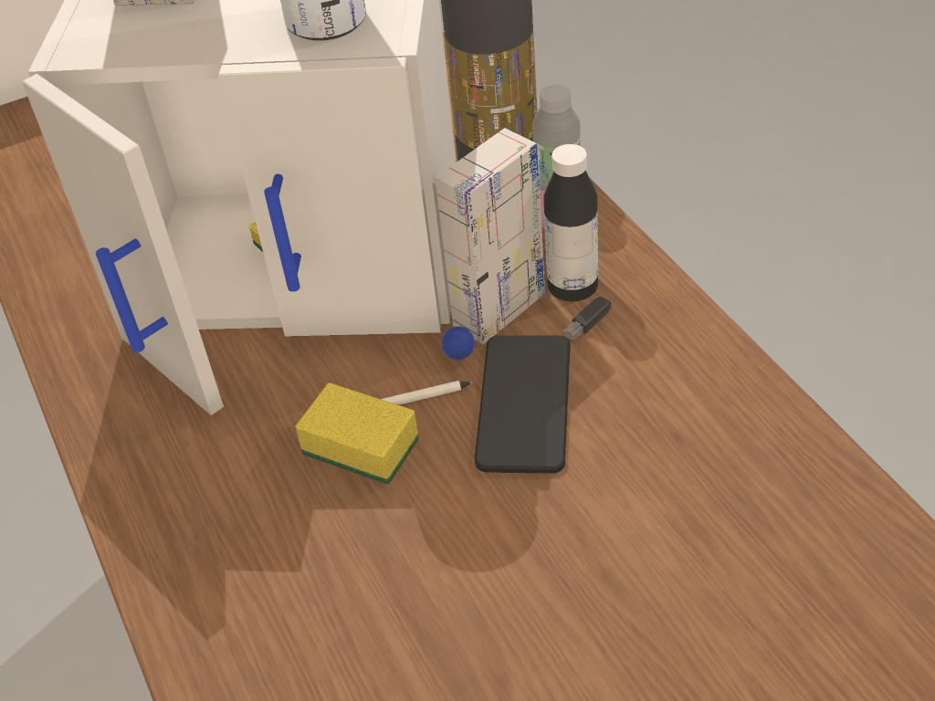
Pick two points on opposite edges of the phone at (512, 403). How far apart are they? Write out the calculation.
Physical size: about 7.5 cm
Edge pixels: (481, 402), (567, 406)
Size in pixels = sqrt((567 - 481)^2 + (406 - 402)^2) = 86 px
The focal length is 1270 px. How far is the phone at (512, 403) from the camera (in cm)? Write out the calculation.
Distance = focal length * physical size / size in pixels = 1270 * 7.5 / 86 = 110.8 cm
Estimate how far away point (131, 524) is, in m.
1.056
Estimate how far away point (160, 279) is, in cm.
102.4
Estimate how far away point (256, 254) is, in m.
1.264
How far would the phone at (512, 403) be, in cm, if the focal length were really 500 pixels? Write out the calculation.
Distance = focal length * physical size / size in pixels = 500 * 7.5 / 86 = 43.6 cm
